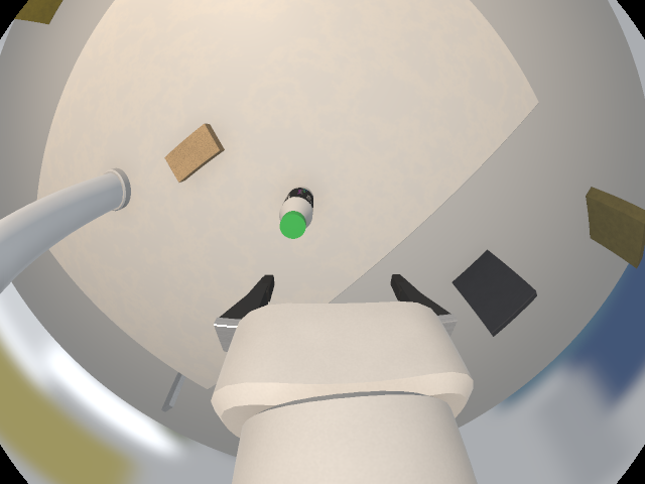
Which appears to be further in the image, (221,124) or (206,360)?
(206,360)

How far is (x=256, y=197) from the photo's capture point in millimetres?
387

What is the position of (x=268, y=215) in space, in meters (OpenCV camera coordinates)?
(-0.093, -0.046, 0.401)

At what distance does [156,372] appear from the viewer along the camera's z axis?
68.84 inches

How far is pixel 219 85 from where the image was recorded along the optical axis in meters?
0.305

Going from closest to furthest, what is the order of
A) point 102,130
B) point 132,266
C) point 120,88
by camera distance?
point 120,88, point 102,130, point 132,266

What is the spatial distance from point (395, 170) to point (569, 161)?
1.847m

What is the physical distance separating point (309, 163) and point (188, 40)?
330 millimetres

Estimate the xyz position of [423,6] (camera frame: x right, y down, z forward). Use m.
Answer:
(0.180, -0.418, 0.242)

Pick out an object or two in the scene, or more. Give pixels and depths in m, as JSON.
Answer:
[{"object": "box", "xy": [194, 152], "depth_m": 0.329}, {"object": "bottle", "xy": [296, 208], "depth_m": 0.282}]

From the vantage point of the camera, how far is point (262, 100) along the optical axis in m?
0.322

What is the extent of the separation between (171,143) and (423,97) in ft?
1.459

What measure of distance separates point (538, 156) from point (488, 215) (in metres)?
0.574

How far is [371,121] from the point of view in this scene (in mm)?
340

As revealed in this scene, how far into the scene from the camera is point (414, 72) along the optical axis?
0.302 meters

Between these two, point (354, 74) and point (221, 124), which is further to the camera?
point (221, 124)

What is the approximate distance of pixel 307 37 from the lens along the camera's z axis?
0.915 feet

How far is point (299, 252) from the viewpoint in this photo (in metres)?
0.431
